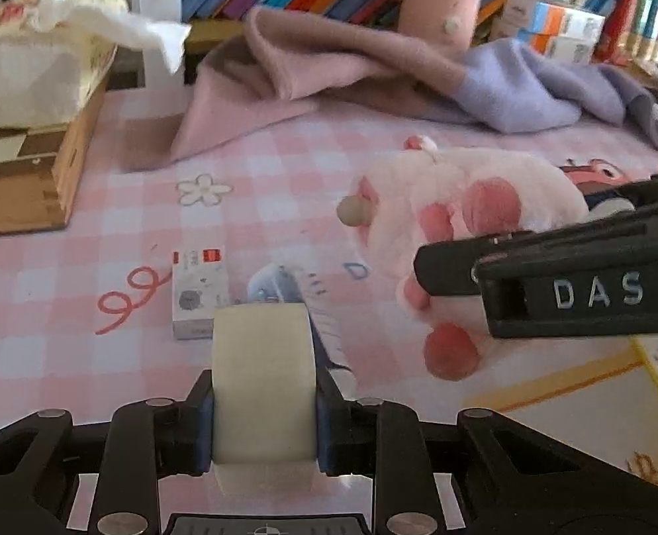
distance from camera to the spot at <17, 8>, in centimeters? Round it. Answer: approximately 24 cm
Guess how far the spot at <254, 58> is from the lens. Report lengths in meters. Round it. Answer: approximately 0.40 m
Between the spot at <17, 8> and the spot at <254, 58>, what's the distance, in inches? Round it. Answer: approximately 8 in
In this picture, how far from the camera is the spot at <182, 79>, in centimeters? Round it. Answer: approximately 45 cm
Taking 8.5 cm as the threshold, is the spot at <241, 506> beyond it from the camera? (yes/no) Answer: yes
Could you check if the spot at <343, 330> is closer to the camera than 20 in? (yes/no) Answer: yes
